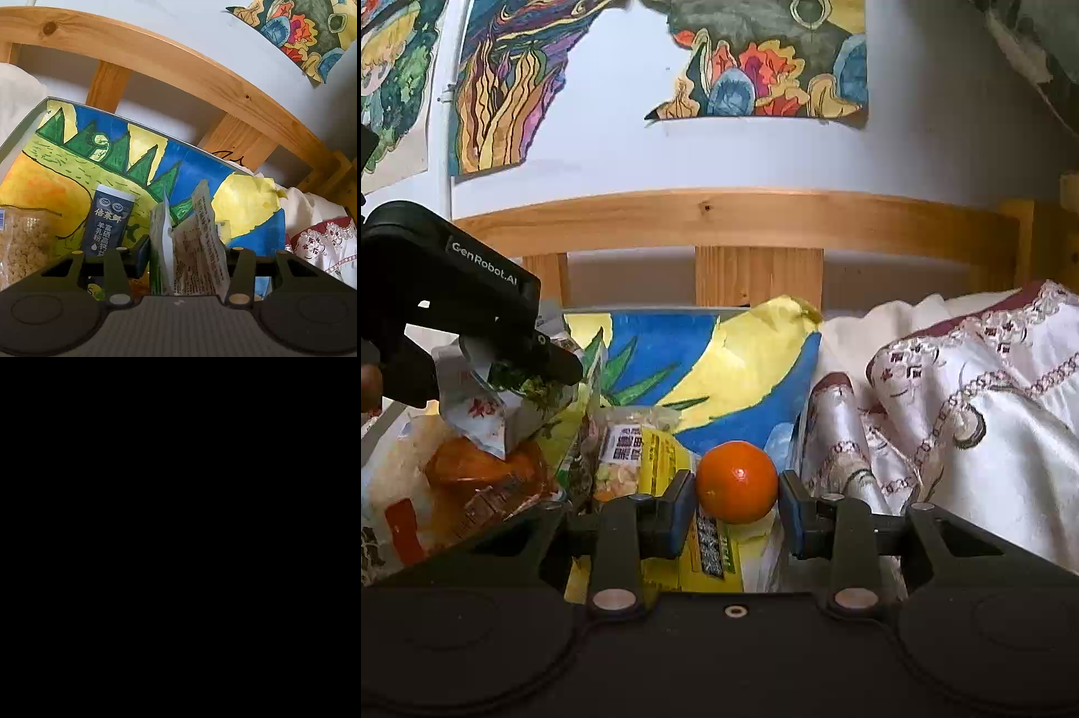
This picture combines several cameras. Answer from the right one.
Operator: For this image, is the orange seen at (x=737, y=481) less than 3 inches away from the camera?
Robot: No.
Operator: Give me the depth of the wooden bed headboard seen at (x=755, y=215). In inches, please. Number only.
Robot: 13.8
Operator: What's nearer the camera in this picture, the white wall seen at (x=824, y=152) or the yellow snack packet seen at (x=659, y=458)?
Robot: yellow snack packet
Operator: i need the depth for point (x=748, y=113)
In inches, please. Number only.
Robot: 15.0
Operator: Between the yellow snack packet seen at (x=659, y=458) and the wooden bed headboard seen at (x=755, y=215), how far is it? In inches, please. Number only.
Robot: 9.4
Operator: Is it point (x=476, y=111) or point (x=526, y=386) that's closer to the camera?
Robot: point (x=526, y=386)
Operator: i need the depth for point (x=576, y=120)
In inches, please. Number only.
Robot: 15.8
